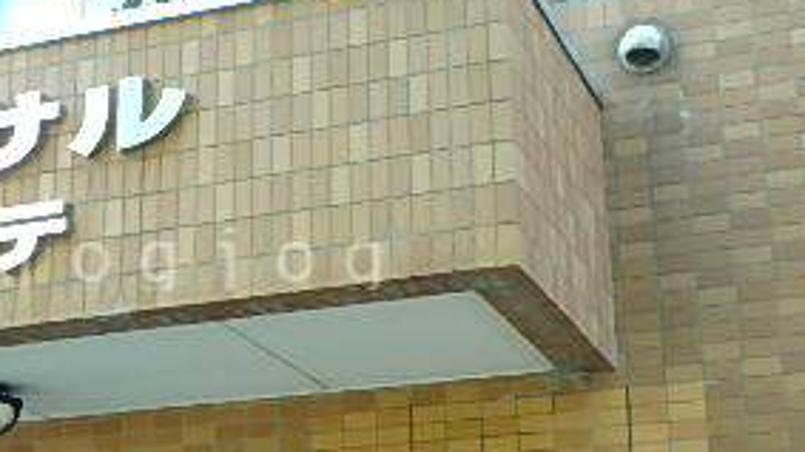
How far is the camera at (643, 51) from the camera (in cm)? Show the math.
Opposite edges: (615, 48), (672, 48)
True span ≈ 15.7 cm
Apparent span = 672 - 615 = 57 px
Focal length ≈ 1790 px
Distance = focal length × true span / apparent span = 1790 × 15.7 / 57 = 493.0 cm
